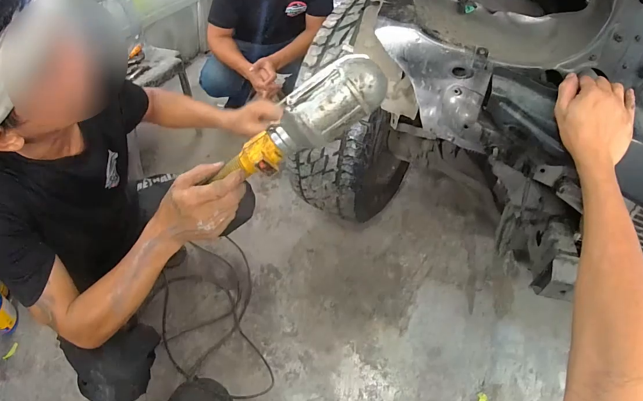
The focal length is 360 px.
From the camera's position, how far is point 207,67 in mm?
1209

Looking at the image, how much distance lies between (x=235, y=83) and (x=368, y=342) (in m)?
0.988

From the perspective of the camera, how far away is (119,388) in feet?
1.457

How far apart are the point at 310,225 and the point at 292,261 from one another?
0.161 metres

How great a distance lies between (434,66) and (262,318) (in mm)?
753

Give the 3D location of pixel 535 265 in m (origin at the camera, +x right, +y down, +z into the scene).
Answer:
(0.378, 0.114, 0.545)

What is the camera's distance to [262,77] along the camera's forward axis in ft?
3.570

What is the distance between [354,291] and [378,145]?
0.437m

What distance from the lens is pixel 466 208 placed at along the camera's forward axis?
1.267 m

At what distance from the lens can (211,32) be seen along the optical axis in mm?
1123

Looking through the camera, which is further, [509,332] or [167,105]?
[509,332]

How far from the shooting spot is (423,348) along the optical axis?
34.79 inches

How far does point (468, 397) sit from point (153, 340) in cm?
77.7

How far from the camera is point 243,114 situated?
2.310 ft

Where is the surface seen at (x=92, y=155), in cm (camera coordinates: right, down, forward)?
(-38.9, -8.0, 51.0)

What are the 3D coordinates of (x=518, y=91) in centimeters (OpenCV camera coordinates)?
(24.2, -14.0, 38.1)

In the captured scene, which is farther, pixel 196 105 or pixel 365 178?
pixel 365 178

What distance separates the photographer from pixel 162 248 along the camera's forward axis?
45.0 cm

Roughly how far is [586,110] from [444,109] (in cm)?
28.2

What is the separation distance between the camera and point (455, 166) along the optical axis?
1.035m
